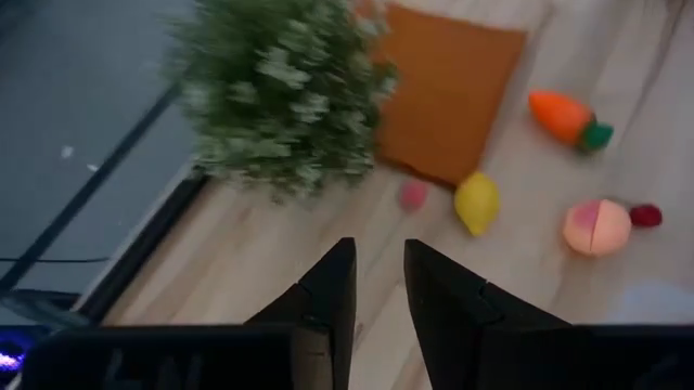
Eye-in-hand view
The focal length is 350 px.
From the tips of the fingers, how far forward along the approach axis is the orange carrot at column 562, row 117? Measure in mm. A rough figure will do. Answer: 285 millimeters
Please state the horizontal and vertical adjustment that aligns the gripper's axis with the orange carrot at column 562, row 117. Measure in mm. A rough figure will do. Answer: Right: 217 millimeters, up: 10 millimeters
